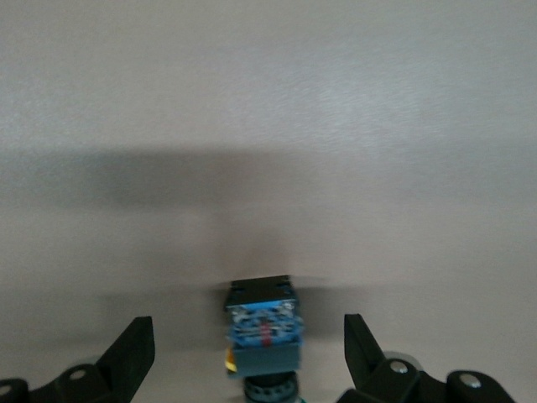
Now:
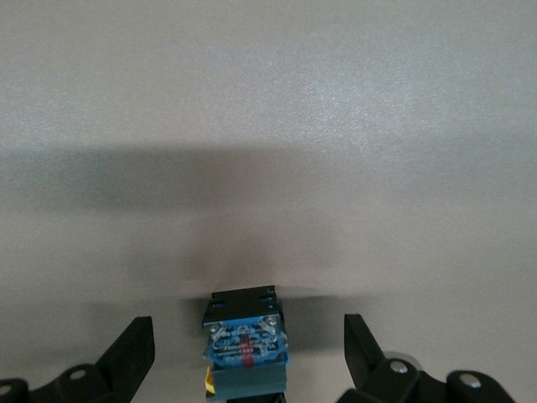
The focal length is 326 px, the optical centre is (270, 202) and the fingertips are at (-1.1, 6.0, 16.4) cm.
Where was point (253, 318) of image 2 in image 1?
[272, 302]
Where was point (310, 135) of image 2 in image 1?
[325, 138]
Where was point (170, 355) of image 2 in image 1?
[192, 338]
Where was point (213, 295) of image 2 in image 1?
[233, 283]
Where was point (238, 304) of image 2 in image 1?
[257, 290]
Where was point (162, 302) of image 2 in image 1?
[182, 290]
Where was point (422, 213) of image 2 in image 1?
[425, 211]
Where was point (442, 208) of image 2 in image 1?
[444, 206]
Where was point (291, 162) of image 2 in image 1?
[306, 162]
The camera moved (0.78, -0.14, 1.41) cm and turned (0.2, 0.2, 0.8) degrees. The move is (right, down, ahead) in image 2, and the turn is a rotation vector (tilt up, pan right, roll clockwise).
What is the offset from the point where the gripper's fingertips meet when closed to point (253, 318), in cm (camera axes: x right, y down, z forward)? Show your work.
Match in image 1: (272, 302)
Lens distortion: small
Without the rotation = (272, 302) rotated by (-0.2, -0.2, -0.8) degrees = (272, 303)
Disparity in x = 272 - 253 = 19 px
Pixels from centre = 272 - 270 = 2 px
Depth = (focal length · move right - pixels from centre · move ahead) / disparity = (326 · 0.78 - 2 · 1.41) / 19 = (254.28 - 2.82) / 19 = 251.46 / 19 = 13.2 cm
Right of the camera = (x - centre x) · depth / focal length = (253 - 270) · 13.2 / 326 = -0.7 cm
Down from the camera = (y - centre y) · depth / focal length = (318 - 202) · 13.2 / 326 = 4.7 cm
Offset = (right, down, depth) - fingertips = (-0.7, 4.7, 13.2) - (-1.1, 6.0, 16.4) = (0.4, -1.3, -3.2) cm
Between the fingers? maybe
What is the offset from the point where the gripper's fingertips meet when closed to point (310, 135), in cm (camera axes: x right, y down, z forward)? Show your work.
Match in image 1: (325, 138)
Lens distortion: small
Without the rotation = (325, 138) rotated by (-0.2, -0.2, -0.8) degrees = (323, 138)
Disparity in x = 323 - 310 = 13 px
Pixels from centre = 323 - 270 = 53 px
Depth = (focal length · move right - pixels from centre · move ahead) / disparity = (326 · 0.78 - 53 · 1.41) / 13 = (254.28 - 74.73) / 13 = 179.55 / 13 = 13.8 cm
Right of the camera = (x - centre x) · depth / focal length = (310 - 270) · 13.8 / 326 = 1.7 cm
Down from the camera = (y - centre y) · depth / focal length = (135 - 202) · 13.8 / 326 = -2.8 cm
Offset = (right, down, depth) - fingertips = (1.7, -2.8, 13.8) - (-1.1, 6.0, 16.4) = (2.8, -8.8, -2.6) cm
Between the fingers? no
